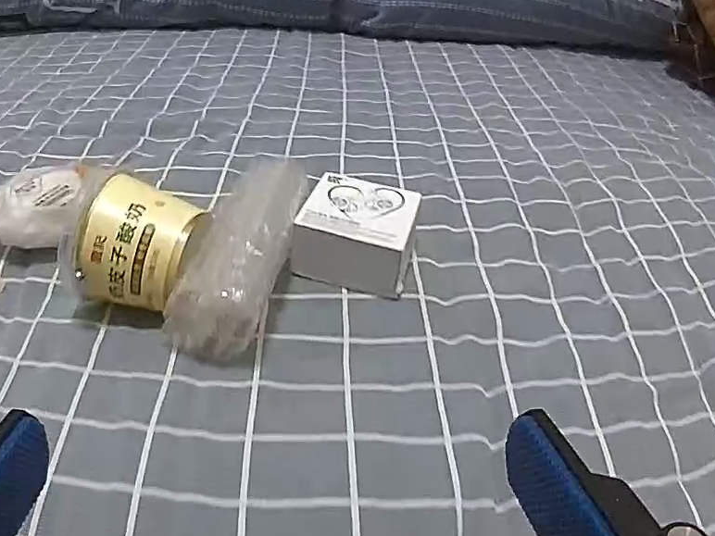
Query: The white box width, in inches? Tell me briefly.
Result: I'd estimate 2.9 inches.
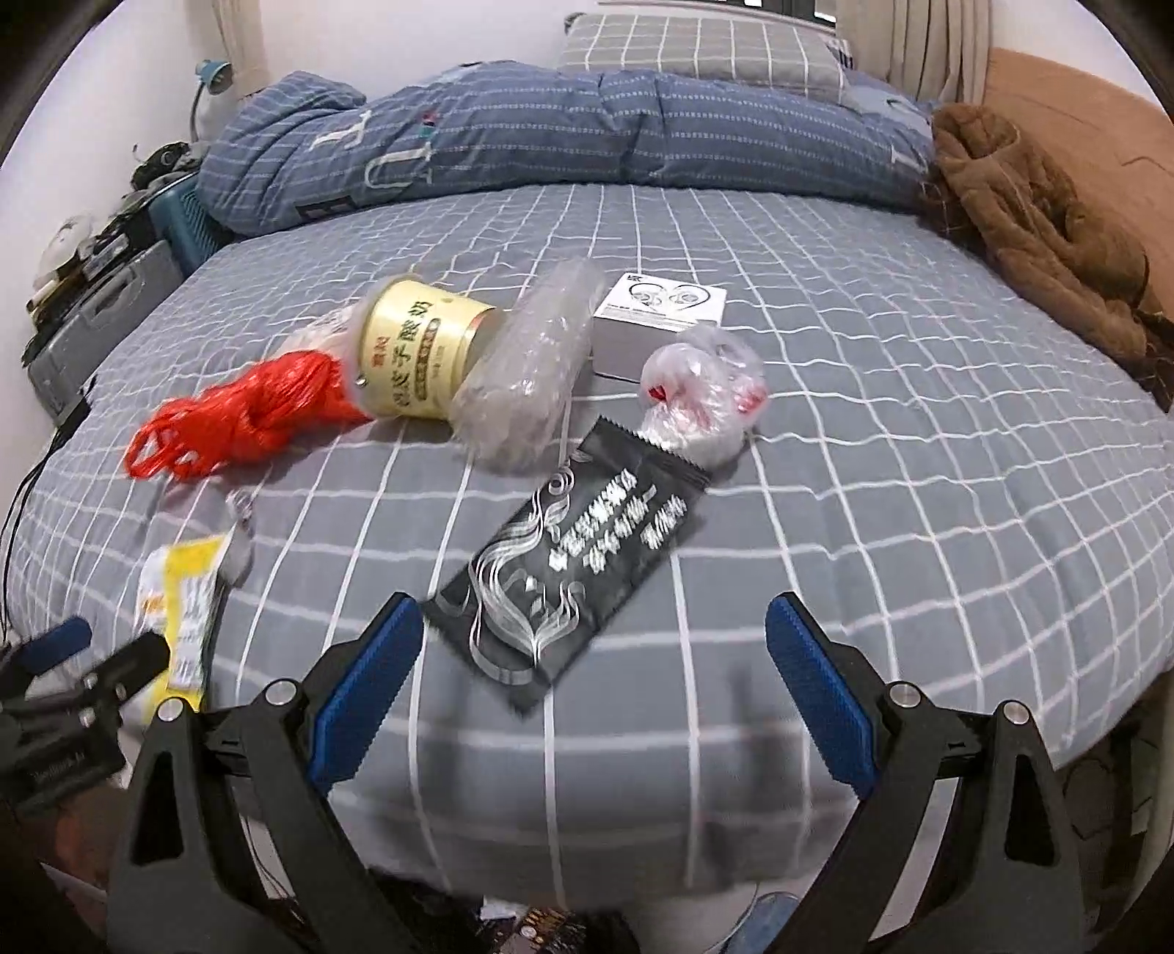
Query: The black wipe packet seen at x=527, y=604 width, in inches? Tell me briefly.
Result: I'd estimate 2.2 inches.
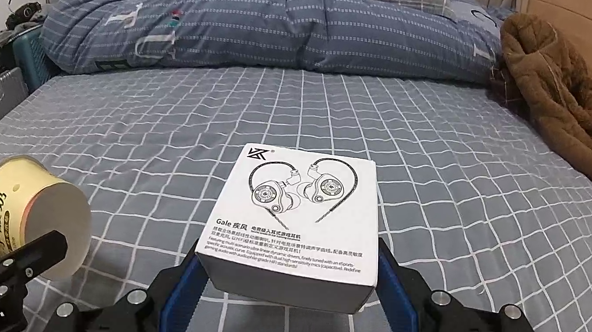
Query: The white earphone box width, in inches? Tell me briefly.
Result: I'd estimate 2.7 inches.
